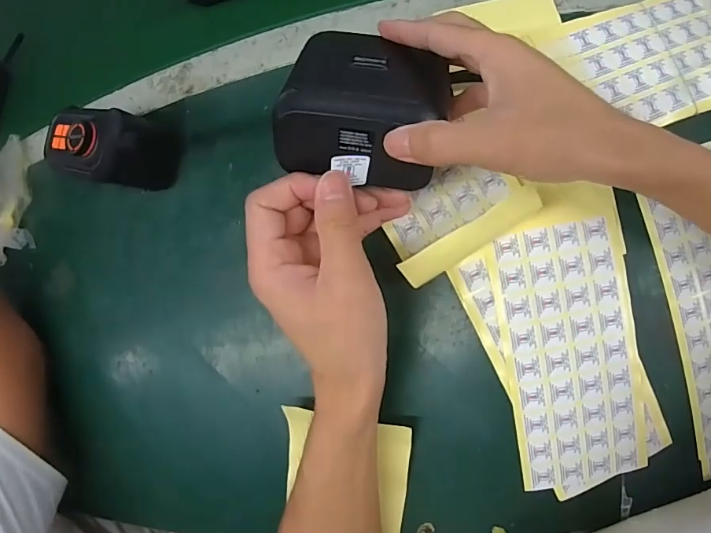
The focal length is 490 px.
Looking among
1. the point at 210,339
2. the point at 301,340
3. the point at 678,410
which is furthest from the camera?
the point at 210,339

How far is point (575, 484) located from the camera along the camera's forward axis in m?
0.298

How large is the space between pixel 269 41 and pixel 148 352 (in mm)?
285

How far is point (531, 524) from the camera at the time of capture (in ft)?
1.014

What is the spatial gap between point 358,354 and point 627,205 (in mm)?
210

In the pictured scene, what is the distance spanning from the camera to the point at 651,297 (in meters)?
0.288

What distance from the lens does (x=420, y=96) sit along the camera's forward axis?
0.231m

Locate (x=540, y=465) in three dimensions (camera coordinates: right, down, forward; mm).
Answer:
(130, 143, 305)

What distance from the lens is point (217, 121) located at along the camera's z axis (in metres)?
0.385

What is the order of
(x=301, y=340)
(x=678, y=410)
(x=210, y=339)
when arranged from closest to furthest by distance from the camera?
(x=301, y=340) → (x=678, y=410) → (x=210, y=339)

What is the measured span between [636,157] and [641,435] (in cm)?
20.9

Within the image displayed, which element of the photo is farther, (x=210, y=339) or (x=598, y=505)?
(x=210, y=339)

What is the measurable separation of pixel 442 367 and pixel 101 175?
0.288m

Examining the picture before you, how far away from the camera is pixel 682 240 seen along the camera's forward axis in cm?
27.9

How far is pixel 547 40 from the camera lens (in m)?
0.296

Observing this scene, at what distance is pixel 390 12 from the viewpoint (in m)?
0.338

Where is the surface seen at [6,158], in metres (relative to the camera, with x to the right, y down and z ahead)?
(-0.405, -0.124, 0.439)

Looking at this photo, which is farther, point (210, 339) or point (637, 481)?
point (210, 339)

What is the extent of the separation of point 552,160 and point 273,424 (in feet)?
0.951

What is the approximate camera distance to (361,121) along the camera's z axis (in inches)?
8.83

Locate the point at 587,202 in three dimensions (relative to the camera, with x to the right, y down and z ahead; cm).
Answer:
(15.8, -4.4, 30.2)

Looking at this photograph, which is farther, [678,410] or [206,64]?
[206,64]

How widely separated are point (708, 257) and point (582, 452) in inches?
6.54
